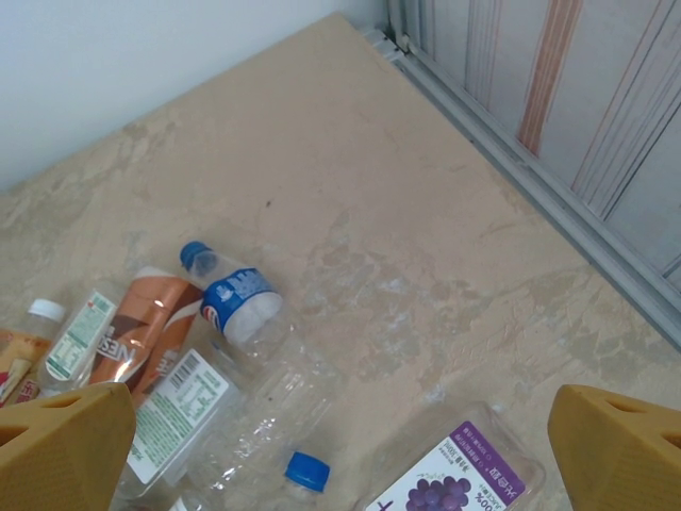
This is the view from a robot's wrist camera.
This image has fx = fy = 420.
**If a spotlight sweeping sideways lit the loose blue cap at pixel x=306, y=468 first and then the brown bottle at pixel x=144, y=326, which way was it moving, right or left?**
left

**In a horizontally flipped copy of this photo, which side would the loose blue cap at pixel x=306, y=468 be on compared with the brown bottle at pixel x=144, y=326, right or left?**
left

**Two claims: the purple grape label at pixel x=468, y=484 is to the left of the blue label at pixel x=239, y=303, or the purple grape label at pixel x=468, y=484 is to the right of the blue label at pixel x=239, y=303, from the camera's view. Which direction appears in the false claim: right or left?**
left

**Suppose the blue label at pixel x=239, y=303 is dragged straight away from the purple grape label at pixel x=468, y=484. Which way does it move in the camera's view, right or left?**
left

